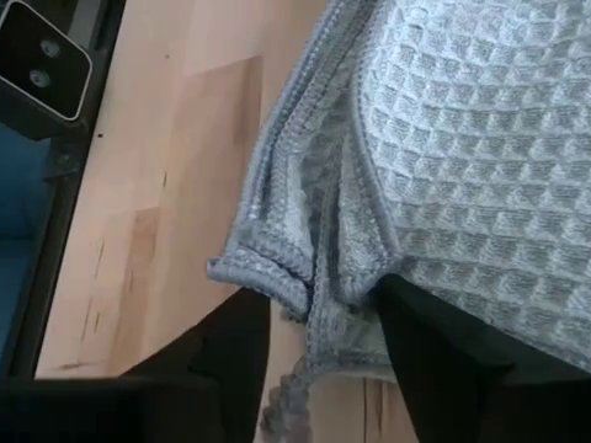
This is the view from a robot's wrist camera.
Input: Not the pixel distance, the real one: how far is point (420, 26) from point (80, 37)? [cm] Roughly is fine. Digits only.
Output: 18
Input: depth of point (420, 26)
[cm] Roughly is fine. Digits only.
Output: 13
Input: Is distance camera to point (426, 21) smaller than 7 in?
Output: Yep
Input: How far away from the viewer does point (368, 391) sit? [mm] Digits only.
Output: 110
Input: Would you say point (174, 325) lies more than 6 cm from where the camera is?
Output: Yep
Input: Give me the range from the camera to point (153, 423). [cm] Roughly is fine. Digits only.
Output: 4
